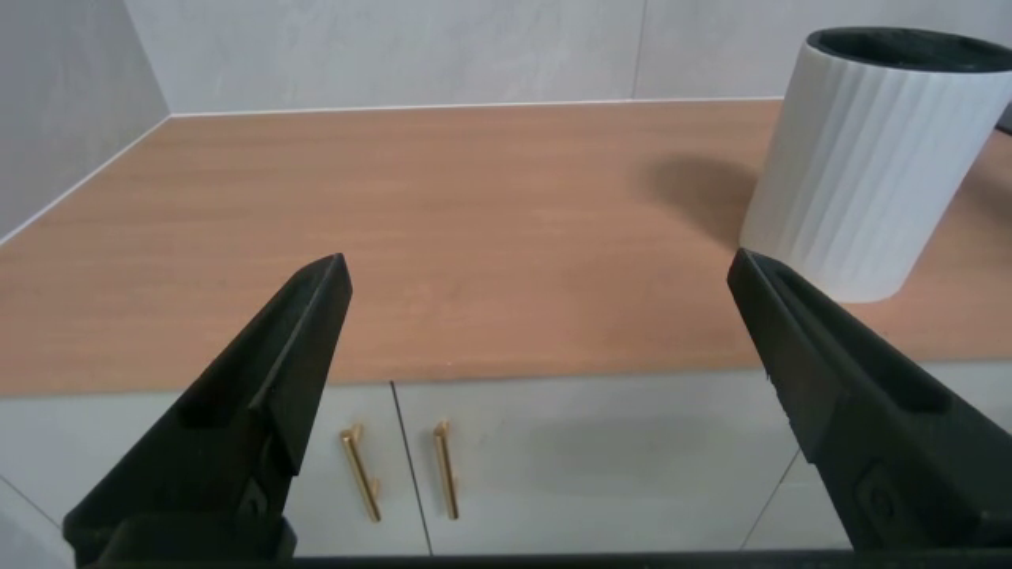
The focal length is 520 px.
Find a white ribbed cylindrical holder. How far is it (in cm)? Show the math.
Position in the image: (891, 113)
Edges: (786, 96), (953, 193)
Size in pixels = √((953 − 786)² + (193 − 96)²) = 193 px
Real size ≈ 14.4 cm
Depth = focal length × real size / size in pixels = 520 × 14.4 / 193 = 38.8 cm
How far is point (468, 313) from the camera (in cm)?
44.0
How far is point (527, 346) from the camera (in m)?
0.41
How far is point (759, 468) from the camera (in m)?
0.54
